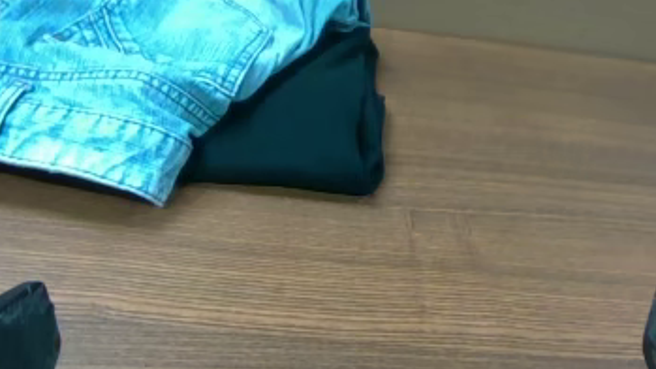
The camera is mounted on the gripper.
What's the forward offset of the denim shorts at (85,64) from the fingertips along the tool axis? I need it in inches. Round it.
11 inches from the fingertips.

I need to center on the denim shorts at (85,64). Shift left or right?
Left, as far as I can tell.

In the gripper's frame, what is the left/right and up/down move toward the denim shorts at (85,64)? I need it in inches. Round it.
Go 6 inches left and 3 inches down.

